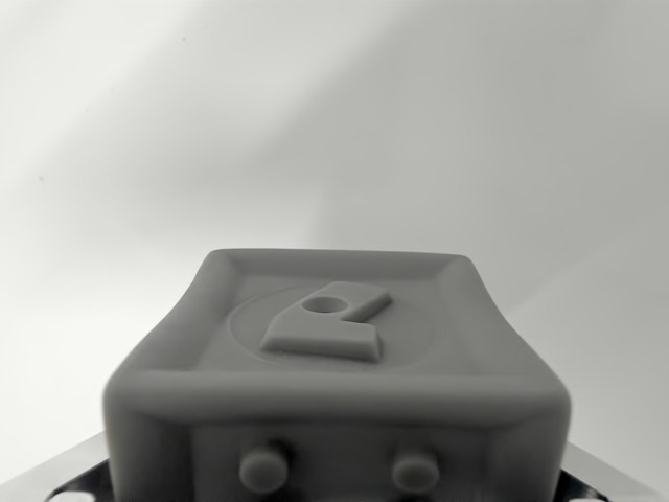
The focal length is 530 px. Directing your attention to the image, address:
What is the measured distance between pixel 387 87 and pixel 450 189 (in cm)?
3.3

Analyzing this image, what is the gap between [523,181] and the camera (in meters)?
0.147

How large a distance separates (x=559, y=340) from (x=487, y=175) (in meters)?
0.056

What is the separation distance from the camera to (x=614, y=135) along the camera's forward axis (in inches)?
5.66

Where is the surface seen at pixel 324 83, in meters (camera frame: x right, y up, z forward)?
(-0.005, 0.044, 0.139)

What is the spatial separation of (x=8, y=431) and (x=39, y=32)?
121 mm

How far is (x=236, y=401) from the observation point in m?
0.070

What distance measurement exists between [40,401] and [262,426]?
0.129 meters

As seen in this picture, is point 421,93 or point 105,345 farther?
point 105,345

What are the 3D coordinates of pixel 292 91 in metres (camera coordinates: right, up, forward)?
(-0.013, 0.042, 0.140)

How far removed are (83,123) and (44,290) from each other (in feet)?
0.165

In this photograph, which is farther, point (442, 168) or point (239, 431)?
point (442, 168)

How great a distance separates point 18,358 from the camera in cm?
16.1

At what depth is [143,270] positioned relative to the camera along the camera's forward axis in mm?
154

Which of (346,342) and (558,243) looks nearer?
(346,342)

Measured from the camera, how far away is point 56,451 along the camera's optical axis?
17.1 centimetres

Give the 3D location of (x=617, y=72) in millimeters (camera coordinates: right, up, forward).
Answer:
(71, 47, 139)

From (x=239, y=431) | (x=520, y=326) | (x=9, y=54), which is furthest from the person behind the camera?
(x=520, y=326)

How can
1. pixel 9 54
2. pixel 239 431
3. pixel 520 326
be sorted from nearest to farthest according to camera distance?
pixel 239 431 < pixel 9 54 < pixel 520 326

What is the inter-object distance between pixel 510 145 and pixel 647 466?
11.7 centimetres

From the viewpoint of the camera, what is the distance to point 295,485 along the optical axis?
7.4cm

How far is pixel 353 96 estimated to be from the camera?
0.140 m

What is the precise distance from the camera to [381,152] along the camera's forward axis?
0.474ft
